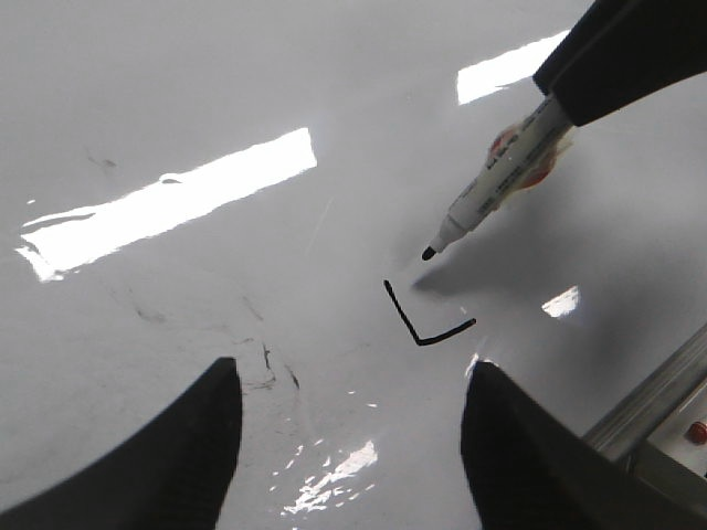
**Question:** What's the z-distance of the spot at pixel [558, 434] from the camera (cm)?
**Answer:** 8.6 cm

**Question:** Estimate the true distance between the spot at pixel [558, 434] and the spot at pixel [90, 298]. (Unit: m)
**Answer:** 0.183 m

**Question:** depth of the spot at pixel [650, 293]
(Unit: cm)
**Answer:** 32.3 cm

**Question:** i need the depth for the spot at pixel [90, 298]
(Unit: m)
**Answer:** 0.211 m

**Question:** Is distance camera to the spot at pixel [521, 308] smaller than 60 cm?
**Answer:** yep

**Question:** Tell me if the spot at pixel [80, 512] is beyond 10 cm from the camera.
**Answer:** nope

